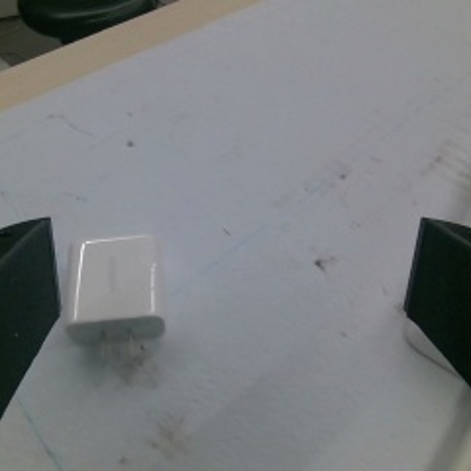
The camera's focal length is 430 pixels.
(1) In the real world, how wide is the charger block (m)? No need to be exact. Use a full sentence.
Solution: The charger block is approximately 0.04 m in width.
(2) what is distance of the charger block to the camera
Report lengths in m. No need to be exact. Use a full sentence.
Solution: Seen from the camera, the charger block lies at a depth of 0.21 m.
